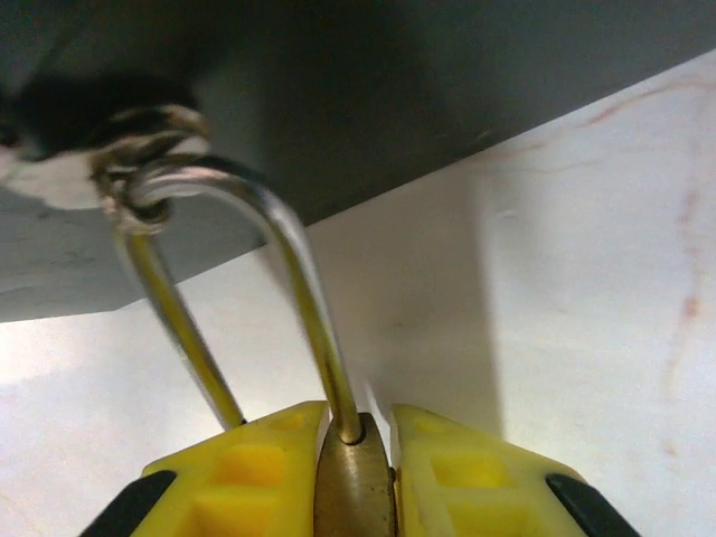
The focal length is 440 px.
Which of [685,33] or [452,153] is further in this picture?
[452,153]

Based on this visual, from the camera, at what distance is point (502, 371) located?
84 mm

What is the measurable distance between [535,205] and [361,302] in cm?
4.3

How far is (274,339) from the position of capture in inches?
4.58

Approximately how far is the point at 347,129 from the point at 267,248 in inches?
2.20

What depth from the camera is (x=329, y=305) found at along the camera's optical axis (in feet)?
0.348

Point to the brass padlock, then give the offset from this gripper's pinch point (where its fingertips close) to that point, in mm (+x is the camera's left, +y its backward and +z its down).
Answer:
(356,492), offset (1, 19, 5)

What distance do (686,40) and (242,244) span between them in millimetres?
95

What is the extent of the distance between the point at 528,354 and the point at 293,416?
0.046m

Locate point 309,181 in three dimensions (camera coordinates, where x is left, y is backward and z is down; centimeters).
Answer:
(0.9, -8.3, -1.6)

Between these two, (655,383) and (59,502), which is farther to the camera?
(59,502)

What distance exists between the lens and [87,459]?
173mm

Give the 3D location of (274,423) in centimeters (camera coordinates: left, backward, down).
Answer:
(1.5, -8.1, 2.9)

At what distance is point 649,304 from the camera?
0.071 metres

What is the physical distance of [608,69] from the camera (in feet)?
0.217

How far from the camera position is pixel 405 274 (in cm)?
9.5

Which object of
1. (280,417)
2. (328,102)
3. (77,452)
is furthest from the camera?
(77,452)

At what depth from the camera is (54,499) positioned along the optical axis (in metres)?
0.189
